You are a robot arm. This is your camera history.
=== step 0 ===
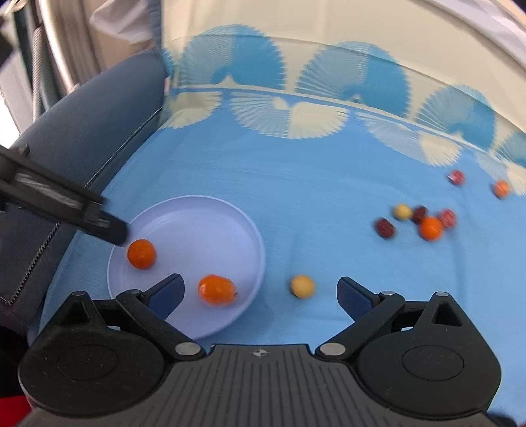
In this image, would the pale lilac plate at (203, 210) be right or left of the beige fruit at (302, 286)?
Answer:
left
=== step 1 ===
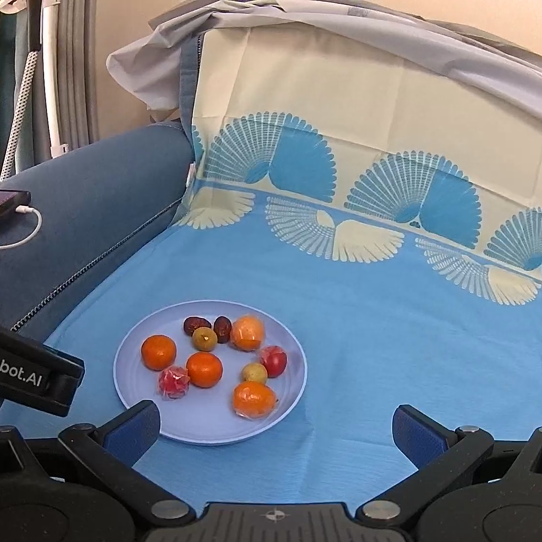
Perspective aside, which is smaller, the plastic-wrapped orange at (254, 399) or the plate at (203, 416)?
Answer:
the plastic-wrapped orange
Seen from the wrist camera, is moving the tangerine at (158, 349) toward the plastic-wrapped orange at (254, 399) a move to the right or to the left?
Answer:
right
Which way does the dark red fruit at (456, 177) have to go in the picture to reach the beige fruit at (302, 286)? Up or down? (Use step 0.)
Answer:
down
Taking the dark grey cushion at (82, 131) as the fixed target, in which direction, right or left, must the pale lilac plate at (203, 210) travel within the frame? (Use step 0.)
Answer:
left
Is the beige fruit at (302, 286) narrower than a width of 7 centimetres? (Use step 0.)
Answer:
yes
